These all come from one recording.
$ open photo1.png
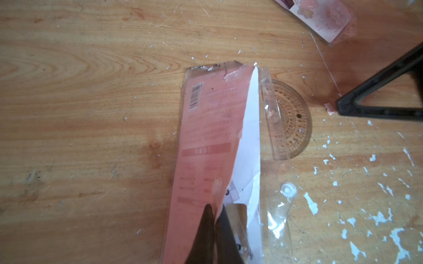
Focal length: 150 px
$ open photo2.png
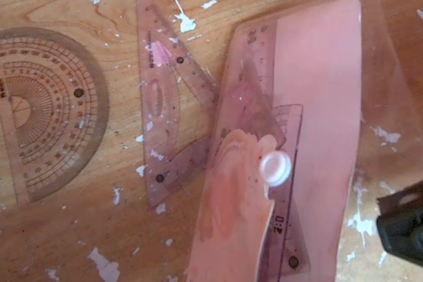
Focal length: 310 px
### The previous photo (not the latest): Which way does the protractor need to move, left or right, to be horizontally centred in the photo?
left

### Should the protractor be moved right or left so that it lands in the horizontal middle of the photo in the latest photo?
right

